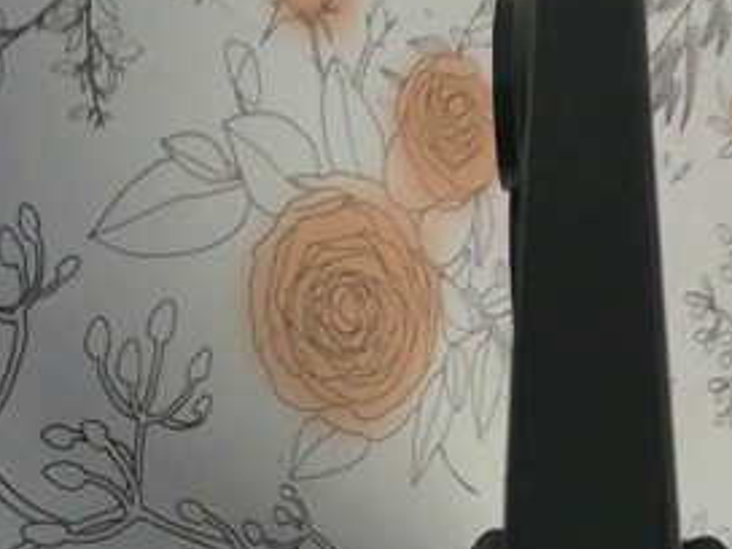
What's the camera's distance to the spot at pixel (213, 429)? A rough figure will do.
17cm
What's the range from the camera to the spot at pixel (278, 33)? A rough figure will do.
19cm
Let me know the depth of the spot at pixel (614, 399). A rough figure will do.
7cm
